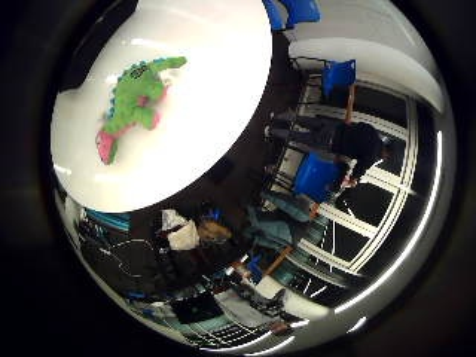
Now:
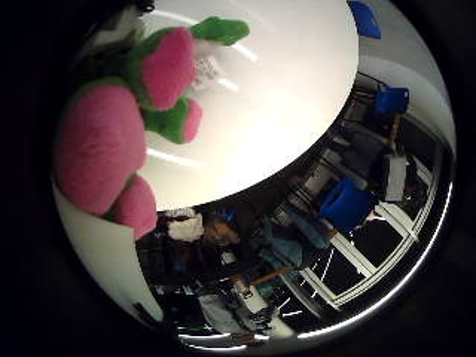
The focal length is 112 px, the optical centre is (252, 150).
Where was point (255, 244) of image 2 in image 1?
[248, 234]
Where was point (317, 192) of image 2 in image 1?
[294, 174]
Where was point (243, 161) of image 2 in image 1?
[186, 164]
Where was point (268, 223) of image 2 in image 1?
[252, 212]
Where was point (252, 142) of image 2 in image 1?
[187, 153]
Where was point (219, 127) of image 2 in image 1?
[168, 151]
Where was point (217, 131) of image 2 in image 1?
[168, 153]
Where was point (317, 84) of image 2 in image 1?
[220, 105]
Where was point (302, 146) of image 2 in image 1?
[225, 145]
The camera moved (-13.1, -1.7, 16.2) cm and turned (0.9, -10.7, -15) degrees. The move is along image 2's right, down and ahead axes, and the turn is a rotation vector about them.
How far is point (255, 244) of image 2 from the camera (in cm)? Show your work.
Same point in image 1: (248, 234)
Lens distortion: too large to triangulate
Depth by eye ~ 102.4 cm
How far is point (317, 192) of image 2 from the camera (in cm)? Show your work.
Same point in image 1: (294, 174)
Lens distortion: too large to triangulate
Depth by eye ~ 199.5 cm
